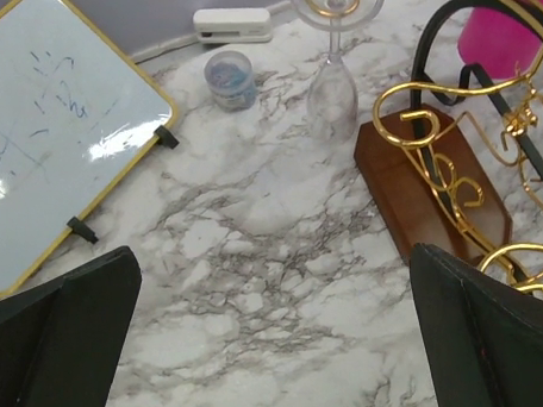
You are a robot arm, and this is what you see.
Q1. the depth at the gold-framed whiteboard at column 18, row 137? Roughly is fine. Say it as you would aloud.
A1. Fifty-two centimetres

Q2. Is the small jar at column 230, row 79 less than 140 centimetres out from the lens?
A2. Yes

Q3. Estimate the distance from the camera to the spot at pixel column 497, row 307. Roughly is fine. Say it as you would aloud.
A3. Nine centimetres

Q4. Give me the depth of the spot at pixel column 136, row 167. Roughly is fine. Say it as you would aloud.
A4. Fifty-nine centimetres

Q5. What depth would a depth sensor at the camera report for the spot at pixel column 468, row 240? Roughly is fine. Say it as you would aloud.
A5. Forty-nine centimetres

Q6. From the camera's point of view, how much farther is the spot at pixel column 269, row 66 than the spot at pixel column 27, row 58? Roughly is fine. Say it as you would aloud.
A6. Eleven centimetres

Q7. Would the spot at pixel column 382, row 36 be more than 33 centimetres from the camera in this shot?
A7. Yes

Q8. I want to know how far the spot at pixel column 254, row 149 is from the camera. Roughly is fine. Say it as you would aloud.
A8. Fifty-nine centimetres

